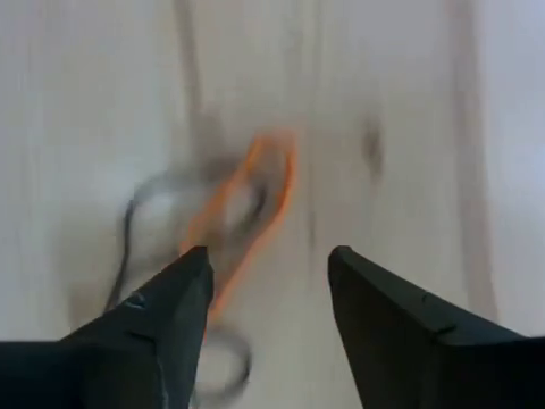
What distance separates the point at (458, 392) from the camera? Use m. 0.057 m.
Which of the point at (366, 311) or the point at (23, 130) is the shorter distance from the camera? The point at (366, 311).
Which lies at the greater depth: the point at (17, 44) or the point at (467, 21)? The point at (467, 21).
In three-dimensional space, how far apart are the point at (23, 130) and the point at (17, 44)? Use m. 0.032 m.
